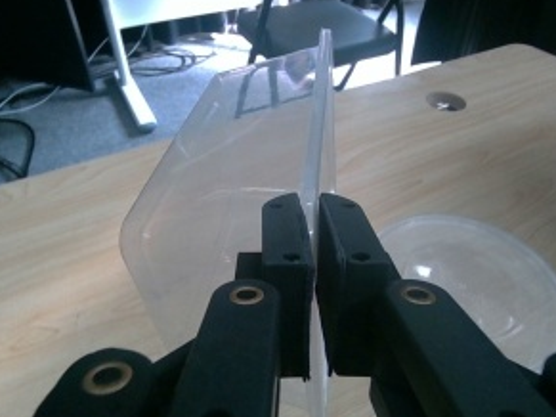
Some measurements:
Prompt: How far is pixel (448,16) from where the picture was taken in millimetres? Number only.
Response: 1455

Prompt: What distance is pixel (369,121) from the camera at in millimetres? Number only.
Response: 498

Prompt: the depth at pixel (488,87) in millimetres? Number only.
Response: 563

